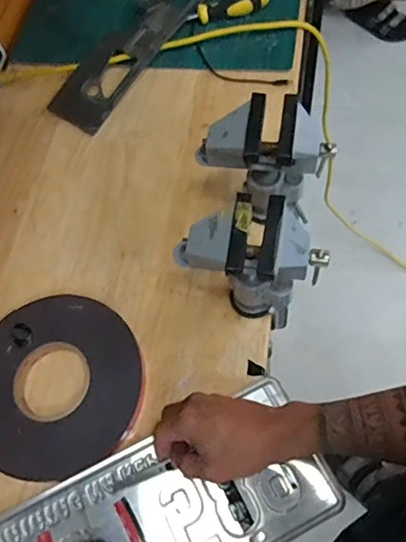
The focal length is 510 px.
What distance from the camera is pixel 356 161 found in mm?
1601

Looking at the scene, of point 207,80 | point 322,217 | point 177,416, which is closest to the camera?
point 177,416

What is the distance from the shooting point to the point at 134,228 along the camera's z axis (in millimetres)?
630

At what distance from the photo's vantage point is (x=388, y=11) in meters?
1.811

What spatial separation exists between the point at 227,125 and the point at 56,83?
36.8 cm

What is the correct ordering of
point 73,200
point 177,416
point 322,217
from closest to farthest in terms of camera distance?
1. point 177,416
2. point 73,200
3. point 322,217

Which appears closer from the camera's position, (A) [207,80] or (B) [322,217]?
(A) [207,80]

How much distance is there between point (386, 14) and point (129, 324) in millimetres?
1755

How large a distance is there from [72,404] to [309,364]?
874 mm

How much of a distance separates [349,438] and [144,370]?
24.3cm

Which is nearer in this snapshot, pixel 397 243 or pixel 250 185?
pixel 250 185

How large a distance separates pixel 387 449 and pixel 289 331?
92.3cm

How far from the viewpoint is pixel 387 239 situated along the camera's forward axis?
1.481 m

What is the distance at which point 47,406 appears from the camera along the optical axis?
0.542m

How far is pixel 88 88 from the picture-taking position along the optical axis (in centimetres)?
72.3

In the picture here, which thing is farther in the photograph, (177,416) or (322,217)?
(322,217)

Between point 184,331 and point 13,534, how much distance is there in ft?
0.833

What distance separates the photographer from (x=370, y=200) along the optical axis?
1.563 metres

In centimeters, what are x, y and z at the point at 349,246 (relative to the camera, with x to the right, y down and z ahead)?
(41.2, -6.9, 143.7)

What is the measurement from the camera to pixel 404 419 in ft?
1.240

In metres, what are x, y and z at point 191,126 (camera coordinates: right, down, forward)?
(-0.016, -0.201, 0.696)

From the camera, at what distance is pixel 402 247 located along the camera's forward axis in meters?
1.482

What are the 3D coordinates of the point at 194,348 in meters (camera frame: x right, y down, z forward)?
(-0.010, 0.084, 0.560)
